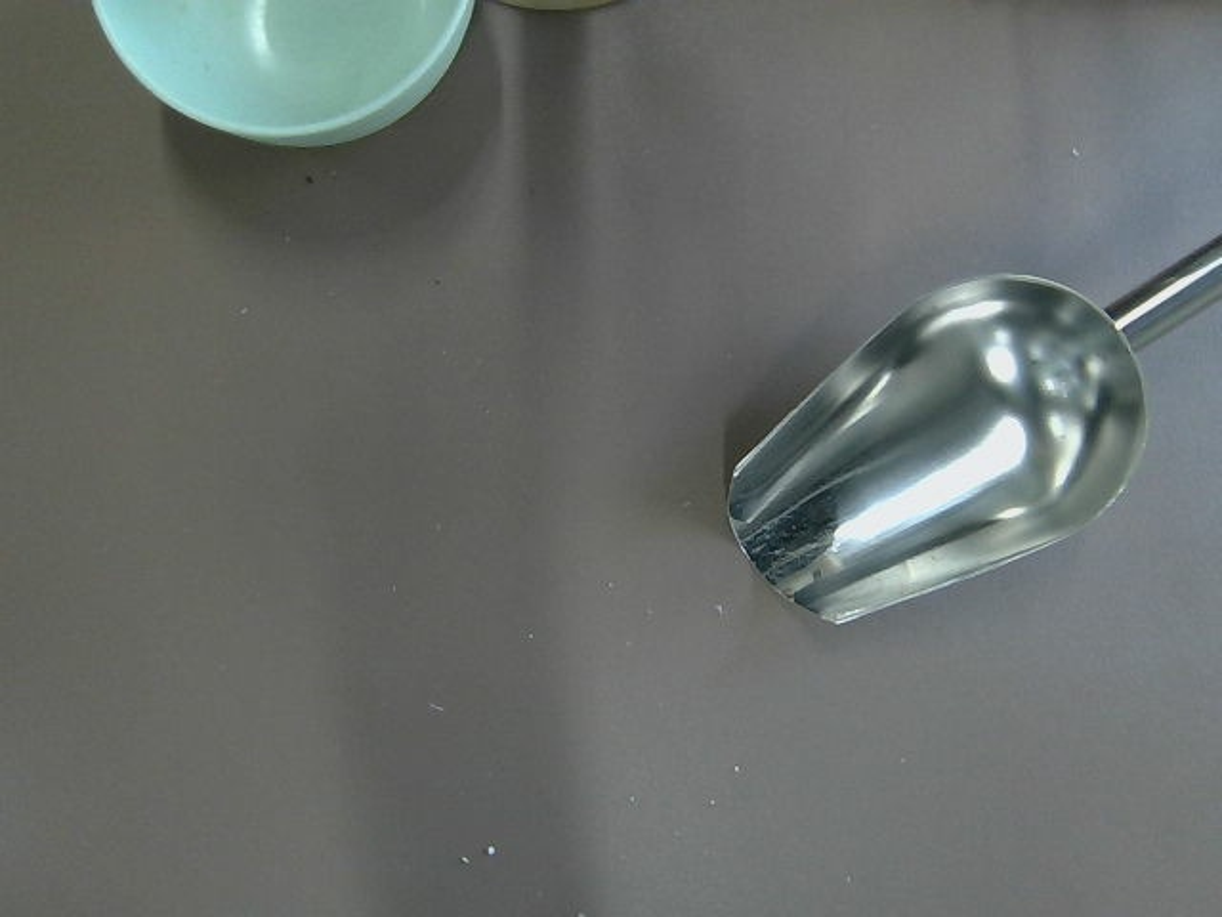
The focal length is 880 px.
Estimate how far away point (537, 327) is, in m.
0.350
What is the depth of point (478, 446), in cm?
35.0
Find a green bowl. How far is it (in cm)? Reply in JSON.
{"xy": [289, 69], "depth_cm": 34.5}
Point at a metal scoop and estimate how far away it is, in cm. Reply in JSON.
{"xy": [936, 470], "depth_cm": 32.2}
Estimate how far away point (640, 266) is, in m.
0.349
